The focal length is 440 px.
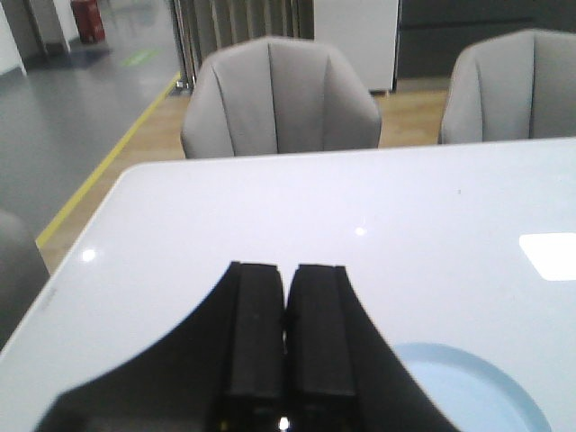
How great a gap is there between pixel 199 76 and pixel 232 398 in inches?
43.43

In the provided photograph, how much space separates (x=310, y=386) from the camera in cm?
7.2

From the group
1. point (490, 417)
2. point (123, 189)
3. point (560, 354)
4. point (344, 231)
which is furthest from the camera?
point (123, 189)

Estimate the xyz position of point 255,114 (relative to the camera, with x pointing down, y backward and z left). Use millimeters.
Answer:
(-210, -1138, 87)

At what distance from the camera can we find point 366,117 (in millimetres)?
1057

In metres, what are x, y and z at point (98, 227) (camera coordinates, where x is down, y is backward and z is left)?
(0.051, -0.718, 0.308)

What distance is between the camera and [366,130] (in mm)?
1064

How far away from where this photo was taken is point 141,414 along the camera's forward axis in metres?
0.06

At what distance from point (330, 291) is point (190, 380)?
0.04m

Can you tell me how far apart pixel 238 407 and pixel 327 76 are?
1084 mm

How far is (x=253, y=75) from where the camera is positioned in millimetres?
1114

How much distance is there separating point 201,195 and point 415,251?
0.38 meters

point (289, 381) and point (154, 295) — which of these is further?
point (154, 295)

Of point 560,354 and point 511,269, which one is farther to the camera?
point 511,269

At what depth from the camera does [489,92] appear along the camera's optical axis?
1.02 m

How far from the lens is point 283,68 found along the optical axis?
1.12m

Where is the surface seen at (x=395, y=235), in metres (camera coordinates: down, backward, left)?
(0.058, -0.645, -0.156)

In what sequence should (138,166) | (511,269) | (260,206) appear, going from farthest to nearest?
(138,166) → (260,206) → (511,269)

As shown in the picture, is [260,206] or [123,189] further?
[123,189]

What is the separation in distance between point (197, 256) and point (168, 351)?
576 millimetres

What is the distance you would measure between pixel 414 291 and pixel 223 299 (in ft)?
1.62

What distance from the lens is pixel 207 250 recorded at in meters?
0.65

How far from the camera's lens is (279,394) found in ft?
0.23
